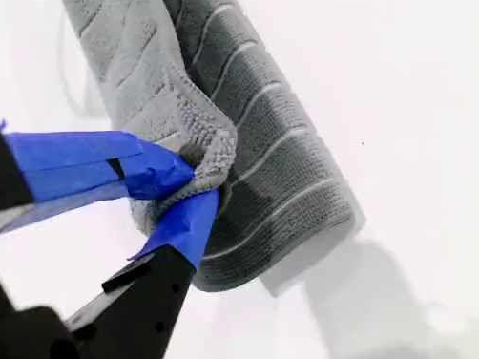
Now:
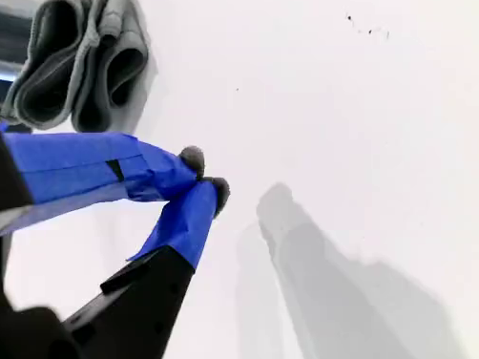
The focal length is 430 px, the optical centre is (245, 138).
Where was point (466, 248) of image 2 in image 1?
out of view
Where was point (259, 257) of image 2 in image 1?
[380, 308]
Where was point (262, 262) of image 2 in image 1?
[385, 314]
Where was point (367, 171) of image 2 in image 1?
out of view
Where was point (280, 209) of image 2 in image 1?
[415, 280]
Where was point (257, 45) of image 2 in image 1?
[409, 117]
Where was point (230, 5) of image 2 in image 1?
[374, 54]
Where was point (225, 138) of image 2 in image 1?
[346, 187]
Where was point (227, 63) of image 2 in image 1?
[360, 114]
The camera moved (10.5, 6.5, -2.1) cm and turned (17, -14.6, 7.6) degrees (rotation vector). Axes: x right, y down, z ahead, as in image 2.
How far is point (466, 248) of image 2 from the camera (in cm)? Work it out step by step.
In image 1: out of view, so can't triangulate
Estimated depth ≈ 9.6 cm
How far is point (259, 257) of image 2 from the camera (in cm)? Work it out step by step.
In image 1: (380, 308)
Lens distortion: small
Without the rotation = (380, 308) rotated by (-17, 14.6, -7.6) degrees = (600, 487)
Disparity in x = 600 - 259 = 341 px
Pixels from centre = 600 - 245 = 355 px
Depth = (focal length · move right - pixels from centre · move ahead) / disparity = (430 · 10.5 - 355 · (-2.1)) / 341 = (4515 - (-745.5)) / 341 = 5260.5 / 341 = 15.4 cm
